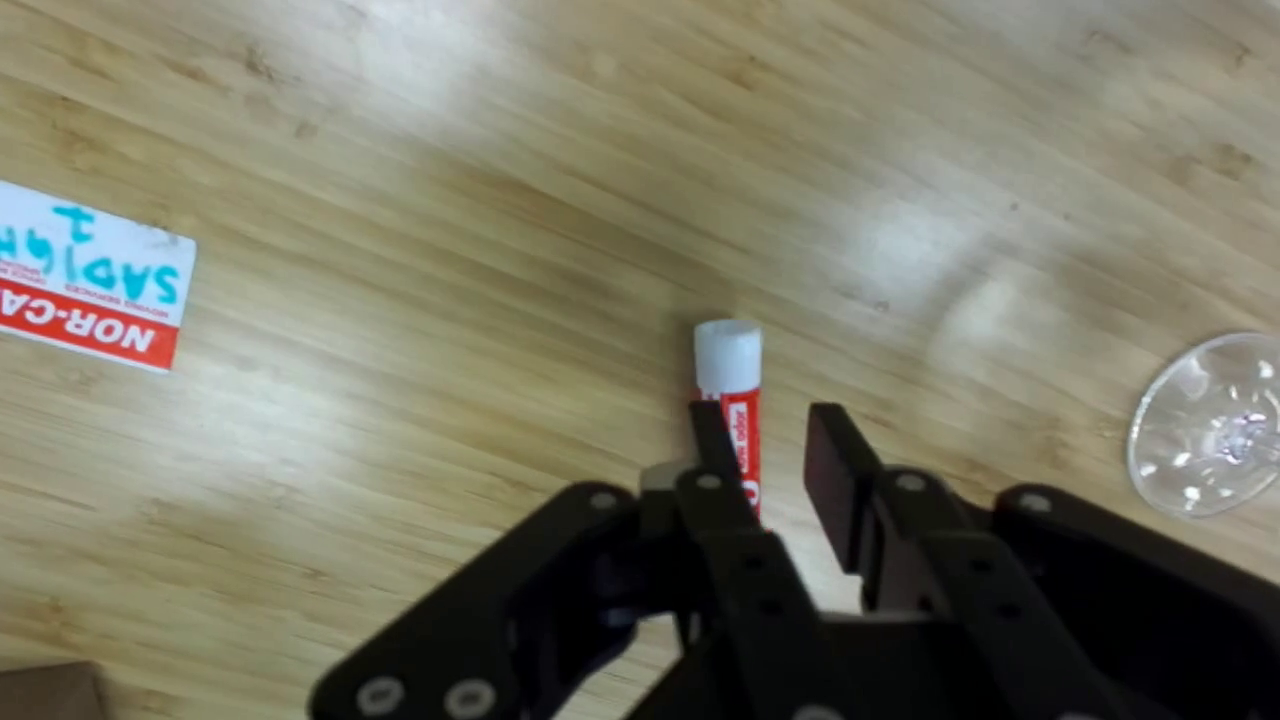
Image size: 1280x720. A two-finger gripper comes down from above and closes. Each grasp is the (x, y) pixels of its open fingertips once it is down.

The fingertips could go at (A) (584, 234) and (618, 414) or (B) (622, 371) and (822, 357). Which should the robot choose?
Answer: B

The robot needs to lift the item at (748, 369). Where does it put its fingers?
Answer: [[658, 382], [788, 372]]

